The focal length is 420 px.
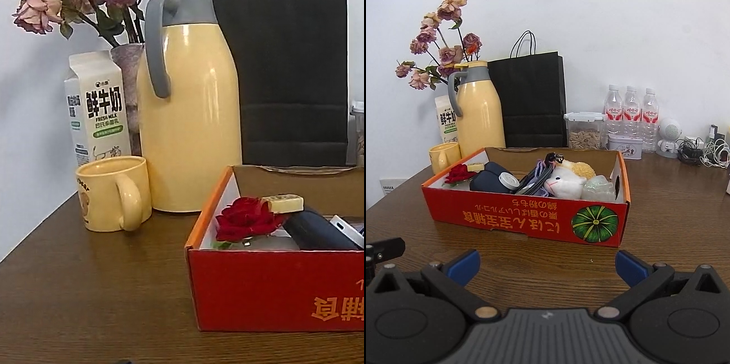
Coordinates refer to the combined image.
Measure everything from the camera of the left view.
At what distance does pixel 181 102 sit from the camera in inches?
20.35

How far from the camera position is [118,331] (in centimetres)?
32.0

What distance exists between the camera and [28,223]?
3.003 ft

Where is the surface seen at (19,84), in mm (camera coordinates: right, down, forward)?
(-352, -218, 827)

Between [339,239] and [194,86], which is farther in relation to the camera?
[194,86]

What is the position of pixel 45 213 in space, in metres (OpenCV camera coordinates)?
(-0.309, 0.059, 0.899)

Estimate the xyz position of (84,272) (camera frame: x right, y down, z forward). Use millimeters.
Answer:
(-107, 92, 432)

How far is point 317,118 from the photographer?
2.064 feet

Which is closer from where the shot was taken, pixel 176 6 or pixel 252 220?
pixel 252 220

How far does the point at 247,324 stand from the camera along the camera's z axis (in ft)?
0.956

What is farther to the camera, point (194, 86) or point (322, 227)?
point (194, 86)

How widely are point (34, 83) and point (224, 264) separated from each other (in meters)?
0.696

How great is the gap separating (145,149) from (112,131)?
104 millimetres

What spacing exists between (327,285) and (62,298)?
251 mm

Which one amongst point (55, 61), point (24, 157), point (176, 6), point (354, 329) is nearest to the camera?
point (354, 329)

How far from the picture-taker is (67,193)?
87.5 cm

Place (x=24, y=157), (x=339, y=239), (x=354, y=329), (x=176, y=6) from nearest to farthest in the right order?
(x=354, y=329), (x=339, y=239), (x=176, y=6), (x=24, y=157)

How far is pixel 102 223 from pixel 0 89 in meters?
0.507

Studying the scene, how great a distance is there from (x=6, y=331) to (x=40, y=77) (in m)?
0.605

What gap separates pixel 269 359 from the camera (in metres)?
0.263

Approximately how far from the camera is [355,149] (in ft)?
2.139

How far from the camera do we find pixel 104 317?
344 millimetres

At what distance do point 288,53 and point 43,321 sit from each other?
0.509m
